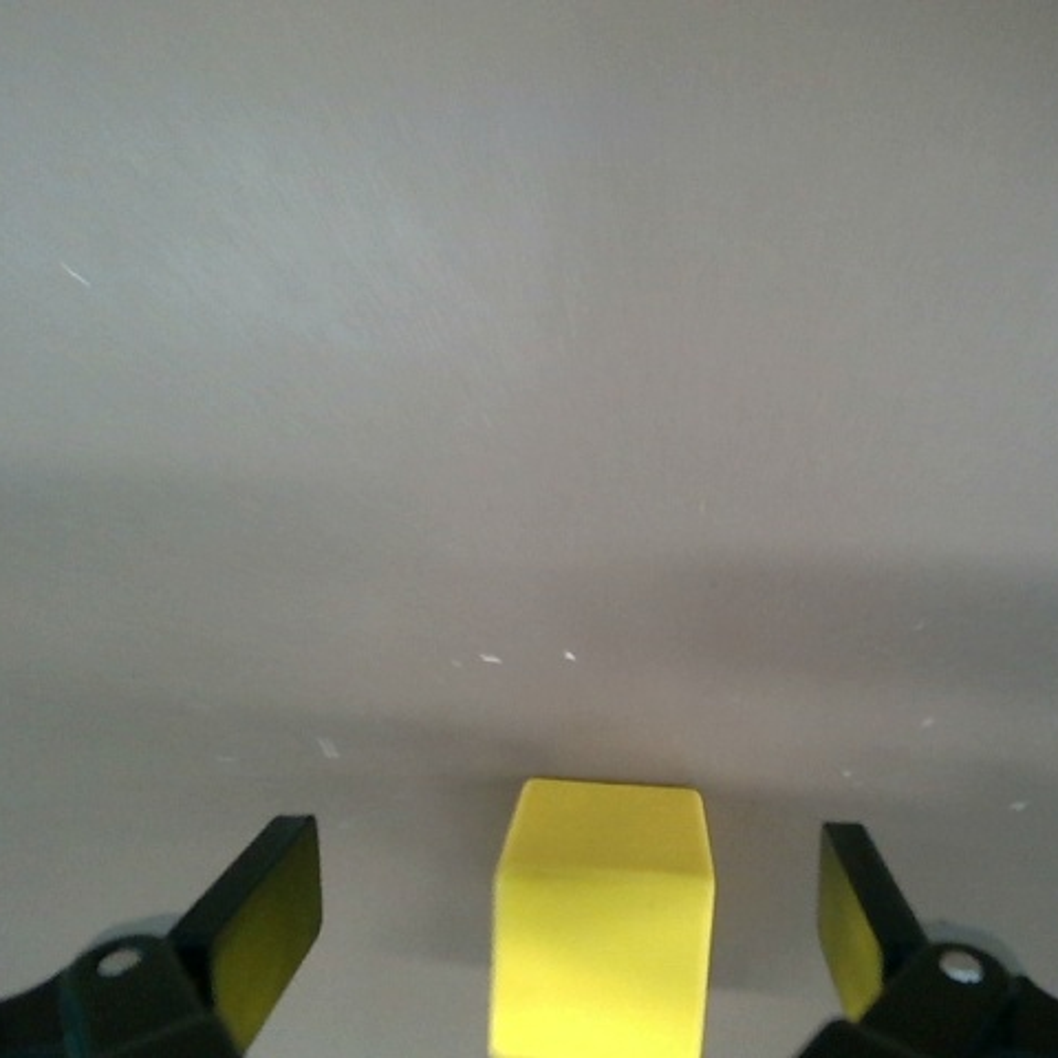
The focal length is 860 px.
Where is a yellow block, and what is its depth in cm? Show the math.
Pixel: (607, 882)
Edges: (494, 917), (710, 923)
Size in pixels = √((710 - 494)² + (923 - 917)²) = 216 px
Actual size ≈ 4.9 cm
Distance from the camera = focal length × actual size / size in pixels = 860 × 4.9 / 216 = 19.5 cm
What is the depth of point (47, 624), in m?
0.237
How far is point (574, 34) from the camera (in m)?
0.210
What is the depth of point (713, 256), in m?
0.217
